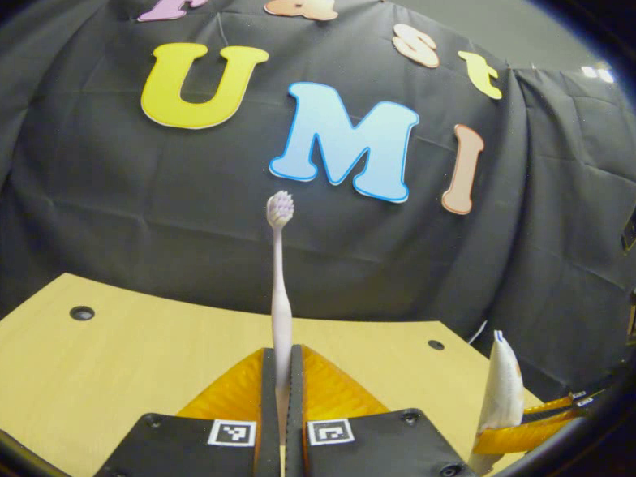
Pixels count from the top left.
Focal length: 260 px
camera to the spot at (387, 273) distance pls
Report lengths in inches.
30.6
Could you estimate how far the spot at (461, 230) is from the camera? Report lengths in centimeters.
73.7
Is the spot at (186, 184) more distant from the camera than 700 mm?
No.
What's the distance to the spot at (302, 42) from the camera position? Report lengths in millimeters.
507
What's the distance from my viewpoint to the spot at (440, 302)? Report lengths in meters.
0.767
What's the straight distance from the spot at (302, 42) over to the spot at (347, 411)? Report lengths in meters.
0.794
